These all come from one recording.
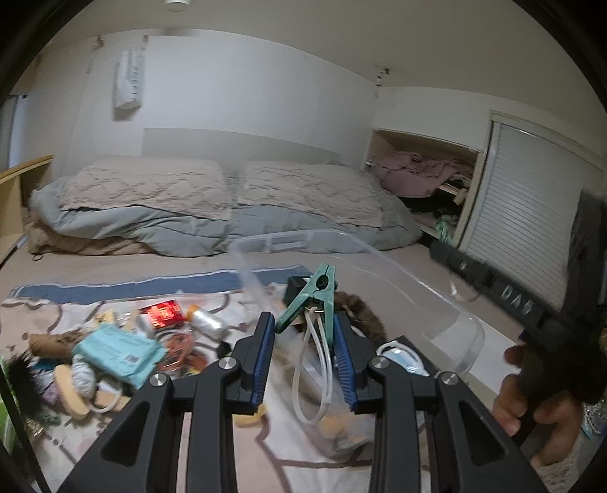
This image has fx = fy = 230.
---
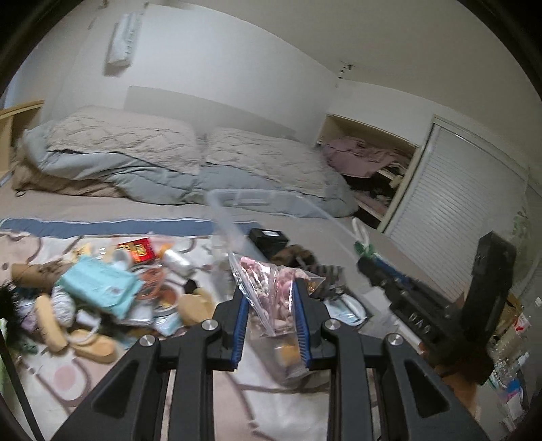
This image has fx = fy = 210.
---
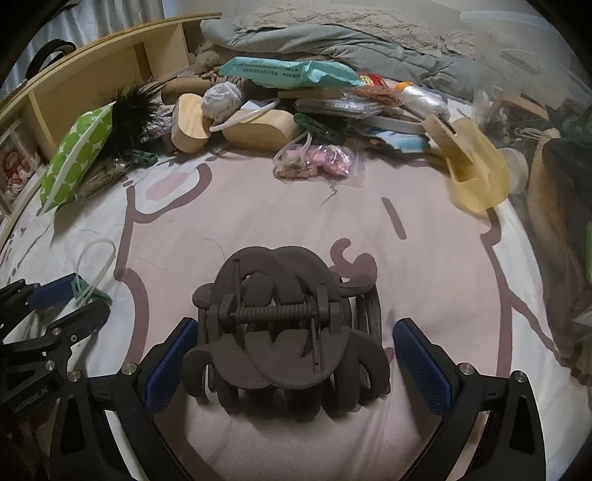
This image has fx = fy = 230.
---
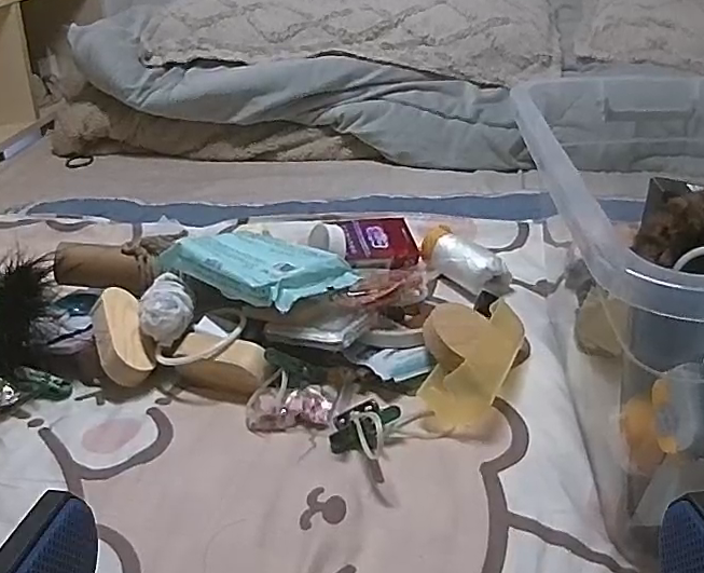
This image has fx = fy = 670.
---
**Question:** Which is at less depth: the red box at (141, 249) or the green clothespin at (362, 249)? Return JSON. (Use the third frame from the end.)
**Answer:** {"answer": "green clothespin"}

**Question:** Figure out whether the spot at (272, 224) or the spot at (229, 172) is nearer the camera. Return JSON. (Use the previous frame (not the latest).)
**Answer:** {"answer": "spot at (272, 224)"}

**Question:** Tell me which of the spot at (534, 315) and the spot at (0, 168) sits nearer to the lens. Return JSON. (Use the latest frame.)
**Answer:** {"answer": "spot at (534, 315)"}

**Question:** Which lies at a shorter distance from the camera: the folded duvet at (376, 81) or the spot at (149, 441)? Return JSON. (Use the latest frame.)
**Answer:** {"answer": "spot at (149, 441)"}

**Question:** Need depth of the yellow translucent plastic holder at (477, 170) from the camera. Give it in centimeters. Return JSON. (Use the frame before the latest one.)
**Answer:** {"answer_cm": 15.4}

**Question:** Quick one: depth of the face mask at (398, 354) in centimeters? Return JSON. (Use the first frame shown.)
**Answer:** {"answer_cm": 32.0}

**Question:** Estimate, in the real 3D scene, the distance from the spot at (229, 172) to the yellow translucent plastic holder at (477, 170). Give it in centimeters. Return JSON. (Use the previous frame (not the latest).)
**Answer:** {"answer_cm": 23.1}

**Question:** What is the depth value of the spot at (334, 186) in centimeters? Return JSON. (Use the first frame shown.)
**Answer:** {"answer_cm": 103.7}

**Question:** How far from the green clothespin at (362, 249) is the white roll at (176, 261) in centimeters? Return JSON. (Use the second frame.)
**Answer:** {"answer_cm": 37.2}

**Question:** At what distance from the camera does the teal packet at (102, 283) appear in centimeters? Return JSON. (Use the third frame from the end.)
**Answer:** {"answer_cm": 24.5}

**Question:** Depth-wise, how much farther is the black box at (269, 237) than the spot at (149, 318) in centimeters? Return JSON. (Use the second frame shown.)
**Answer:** {"answer_cm": 22.8}

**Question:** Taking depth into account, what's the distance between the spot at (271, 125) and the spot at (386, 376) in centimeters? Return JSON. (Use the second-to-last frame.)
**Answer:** {"answer_cm": 19.7}

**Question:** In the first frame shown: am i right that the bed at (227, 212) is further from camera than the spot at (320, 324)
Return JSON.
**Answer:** {"answer": true}

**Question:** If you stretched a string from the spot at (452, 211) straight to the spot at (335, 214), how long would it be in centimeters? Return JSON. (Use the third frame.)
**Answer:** {"answer_cm": 9.5}

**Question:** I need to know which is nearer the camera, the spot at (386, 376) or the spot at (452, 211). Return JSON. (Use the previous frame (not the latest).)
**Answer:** {"answer": "spot at (386, 376)"}

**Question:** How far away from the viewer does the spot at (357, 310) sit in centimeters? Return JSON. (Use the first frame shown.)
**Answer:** {"answer_cm": 38.1}

